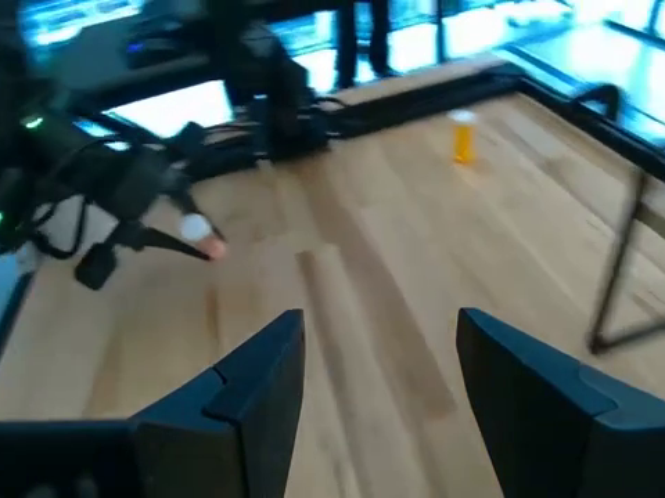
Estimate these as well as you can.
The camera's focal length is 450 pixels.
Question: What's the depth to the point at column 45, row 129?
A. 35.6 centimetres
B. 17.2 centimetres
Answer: A

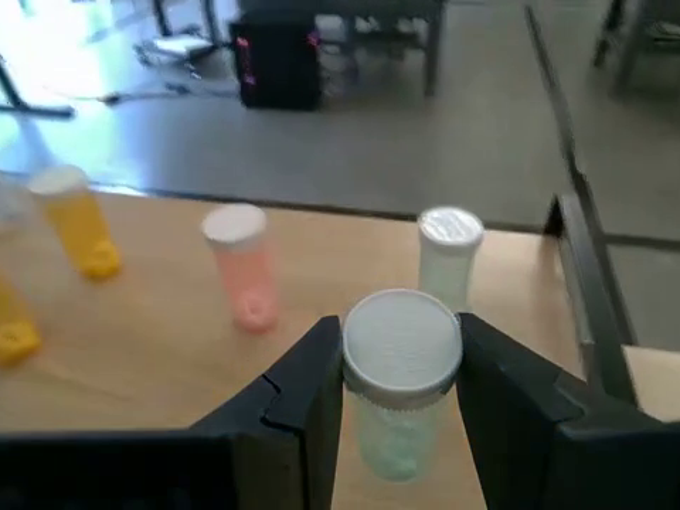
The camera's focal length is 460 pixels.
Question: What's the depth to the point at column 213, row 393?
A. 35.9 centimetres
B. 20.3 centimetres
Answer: B

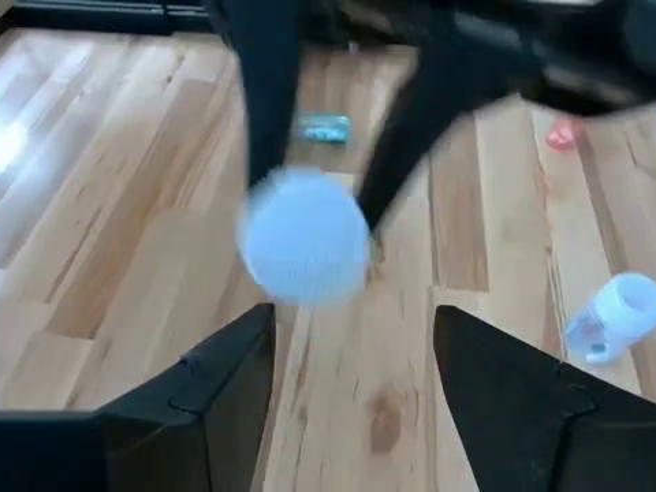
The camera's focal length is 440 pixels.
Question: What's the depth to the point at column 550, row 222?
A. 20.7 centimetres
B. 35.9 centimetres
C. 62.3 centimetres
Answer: B

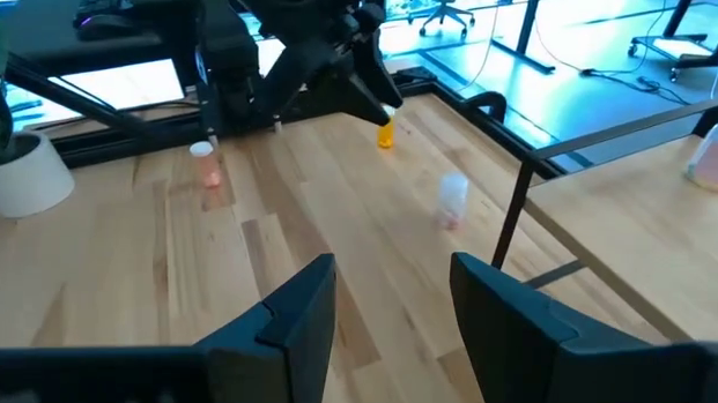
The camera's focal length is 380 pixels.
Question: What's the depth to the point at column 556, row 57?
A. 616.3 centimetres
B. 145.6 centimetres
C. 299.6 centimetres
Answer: C

